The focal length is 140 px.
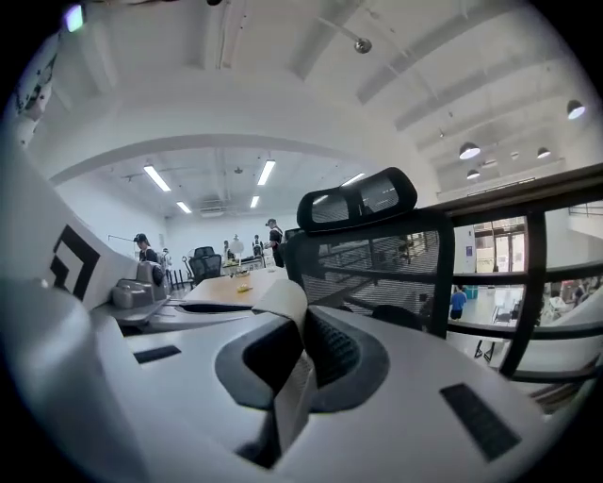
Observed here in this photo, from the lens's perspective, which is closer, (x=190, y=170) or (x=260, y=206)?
(x=190, y=170)

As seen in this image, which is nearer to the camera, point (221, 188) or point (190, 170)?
point (190, 170)

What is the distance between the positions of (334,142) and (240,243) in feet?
5.995

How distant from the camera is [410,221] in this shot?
0.337 m

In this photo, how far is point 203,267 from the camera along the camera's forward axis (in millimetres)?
1909

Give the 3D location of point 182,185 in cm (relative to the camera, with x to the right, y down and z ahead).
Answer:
(-387.7, -168.9, 357.3)

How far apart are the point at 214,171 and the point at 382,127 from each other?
4532 millimetres

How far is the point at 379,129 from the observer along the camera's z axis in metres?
2.446

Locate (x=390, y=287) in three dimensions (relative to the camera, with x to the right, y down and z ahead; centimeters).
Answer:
(24.6, 13.9, 35.7)

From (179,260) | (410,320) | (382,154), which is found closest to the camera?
(410,320)

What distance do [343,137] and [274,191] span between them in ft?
12.738

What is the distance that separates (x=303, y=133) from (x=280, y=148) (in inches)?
14.15

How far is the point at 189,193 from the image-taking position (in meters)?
4.165

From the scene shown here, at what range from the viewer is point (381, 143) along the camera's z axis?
240.2 centimetres

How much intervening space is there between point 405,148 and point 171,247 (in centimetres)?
843.6

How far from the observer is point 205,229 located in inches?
195.27

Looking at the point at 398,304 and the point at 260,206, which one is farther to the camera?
the point at 260,206

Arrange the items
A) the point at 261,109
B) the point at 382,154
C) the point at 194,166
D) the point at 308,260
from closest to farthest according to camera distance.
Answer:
the point at 308,260 < the point at 261,109 < the point at 382,154 < the point at 194,166

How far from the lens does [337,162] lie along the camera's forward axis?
172.69 inches

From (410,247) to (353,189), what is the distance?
256 millimetres

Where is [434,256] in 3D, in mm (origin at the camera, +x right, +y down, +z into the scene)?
(351, 48, 301)

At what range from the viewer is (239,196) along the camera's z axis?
516.9 centimetres

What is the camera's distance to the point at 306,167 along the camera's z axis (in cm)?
443.8
